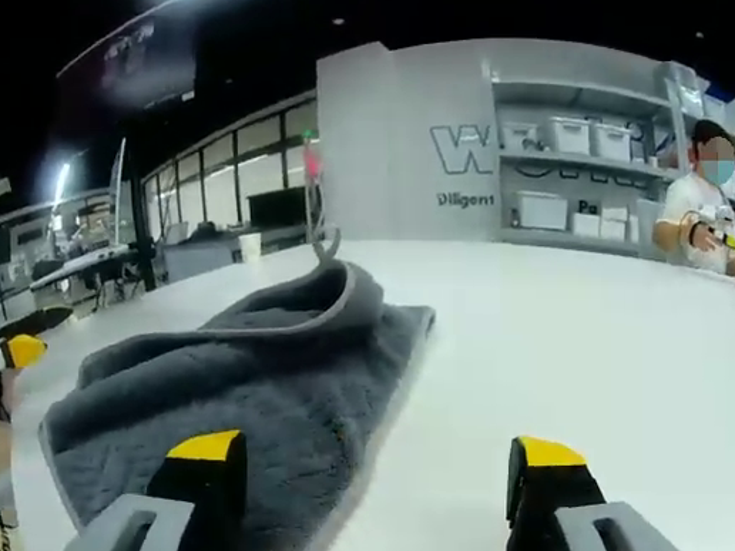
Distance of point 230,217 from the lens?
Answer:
171.3 in
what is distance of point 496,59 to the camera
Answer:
81.0 in
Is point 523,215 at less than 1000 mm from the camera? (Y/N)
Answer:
N
